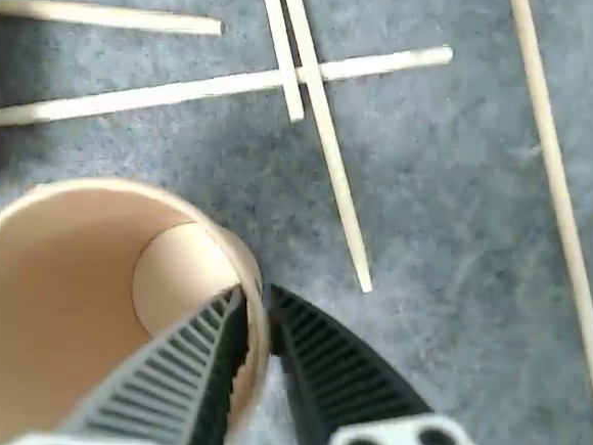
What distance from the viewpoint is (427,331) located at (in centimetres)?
18.2

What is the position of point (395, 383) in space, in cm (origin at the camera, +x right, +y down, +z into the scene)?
(2.0, 3.2, 9.2)

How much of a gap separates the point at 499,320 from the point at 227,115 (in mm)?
132

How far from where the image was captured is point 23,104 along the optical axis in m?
0.182

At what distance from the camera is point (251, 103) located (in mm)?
178

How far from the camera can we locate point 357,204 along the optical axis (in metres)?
0.180

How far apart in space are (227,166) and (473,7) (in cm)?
10.8

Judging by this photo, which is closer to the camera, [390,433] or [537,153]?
[390,433]

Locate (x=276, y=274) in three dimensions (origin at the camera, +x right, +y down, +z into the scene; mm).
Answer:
(-8, 21, 182)

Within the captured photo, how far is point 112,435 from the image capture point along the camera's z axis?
0.078 m

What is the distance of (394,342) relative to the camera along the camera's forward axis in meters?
0.183

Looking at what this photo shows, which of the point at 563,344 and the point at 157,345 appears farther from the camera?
the point at 563,344

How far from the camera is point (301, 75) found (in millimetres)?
174

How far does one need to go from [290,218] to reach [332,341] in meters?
0.082

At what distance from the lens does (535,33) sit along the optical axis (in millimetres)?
174

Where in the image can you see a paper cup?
(71, 307)

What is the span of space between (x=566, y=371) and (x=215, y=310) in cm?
14.5

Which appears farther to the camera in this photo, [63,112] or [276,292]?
[63,112]
